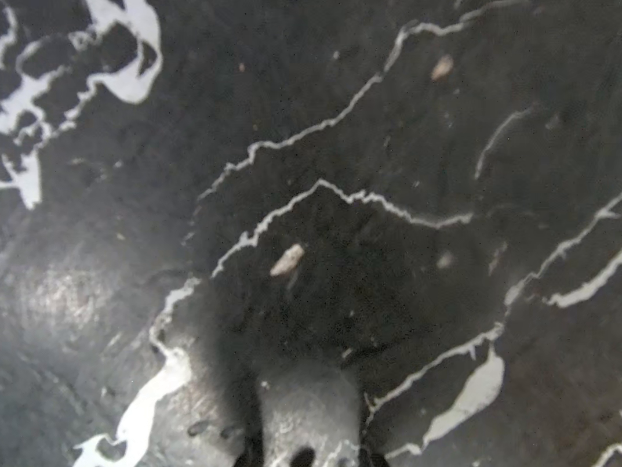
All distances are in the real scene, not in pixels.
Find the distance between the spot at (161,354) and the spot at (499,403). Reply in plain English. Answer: They're about 0.079 meters apart.
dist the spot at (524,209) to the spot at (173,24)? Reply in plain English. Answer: It's about 0.074 meters.
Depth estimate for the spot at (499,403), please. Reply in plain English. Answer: Close to 0.090 meters.
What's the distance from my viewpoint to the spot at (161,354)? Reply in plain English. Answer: Approximately 0.085 meters.
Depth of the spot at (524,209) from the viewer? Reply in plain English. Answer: The camera is 0.079 meters from the spot at (524,209).
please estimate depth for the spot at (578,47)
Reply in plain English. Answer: It's roughly 0.073 meters from the lens.
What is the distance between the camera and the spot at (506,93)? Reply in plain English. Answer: That's 0.074 meters.
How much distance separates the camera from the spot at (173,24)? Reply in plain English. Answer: That's 0.070 meters.
